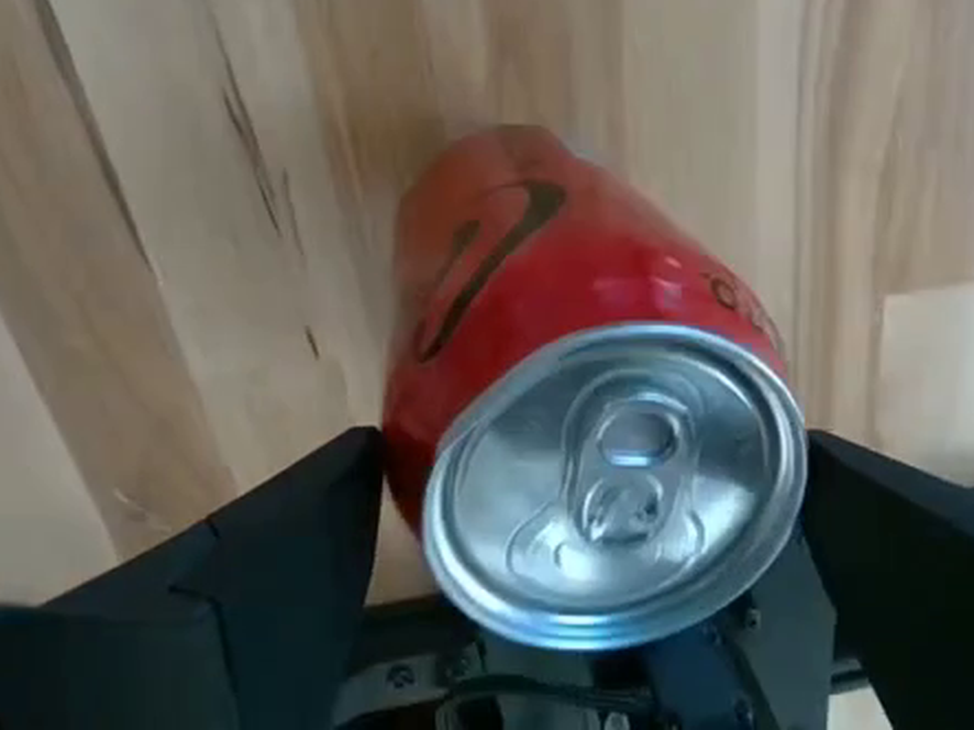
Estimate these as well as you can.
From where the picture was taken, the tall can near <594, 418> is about 8.9 cm away.
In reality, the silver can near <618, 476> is 5.1 cm wide.
